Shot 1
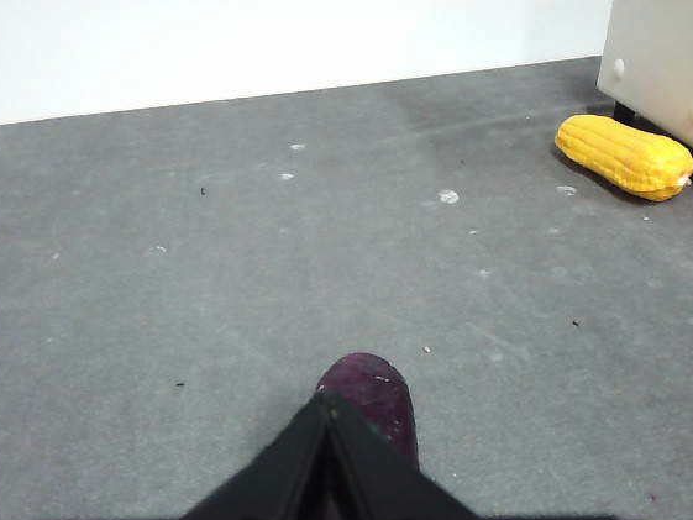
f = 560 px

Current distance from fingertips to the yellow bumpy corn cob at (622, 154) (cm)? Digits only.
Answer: 39.1
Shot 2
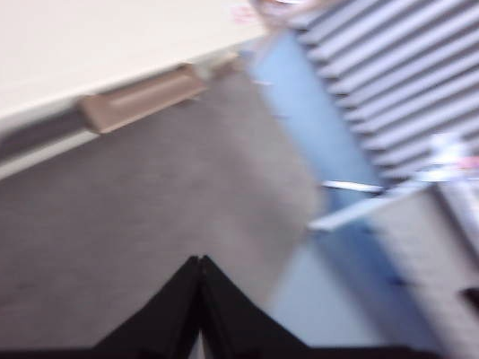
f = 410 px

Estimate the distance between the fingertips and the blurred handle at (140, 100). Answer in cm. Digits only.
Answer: 20.3
